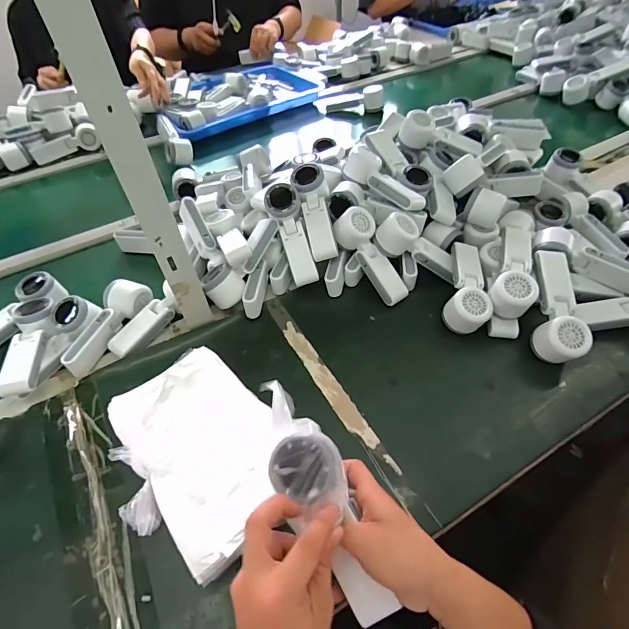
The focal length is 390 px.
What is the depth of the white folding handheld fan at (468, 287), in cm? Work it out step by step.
Edge pixels: (475, 246), (462, 334)
Actual span ≈ 14.2 cm
Span in the image = √((475 - 462)² + (334 - 246)²) = 89 px
Depth = focal length · actual span / span in the image = 390 · 14.2 / 89 = 62.2 cm
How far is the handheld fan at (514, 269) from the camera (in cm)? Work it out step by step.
Edge pixels: (529, 231), (506, 319)
Actual span ≈ 14.0 cm
Span in the image = √((529 - 506)² + (319 - 231)²) = 91 px
Depth = focal length · actual span / span in the image = 390 · 14.0 / 91 = 60.0 cm
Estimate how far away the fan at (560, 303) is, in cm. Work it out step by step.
Edge pixels: (562, 252), (558, 363)
Actual span ≈ 16.0 cm
Span in the image = √((562 - 558)² + (363 - 252)²) = 111 px
Depth = focal length · actual span / span in the image = 390 · 16.0 / 111 = 56.2 cm
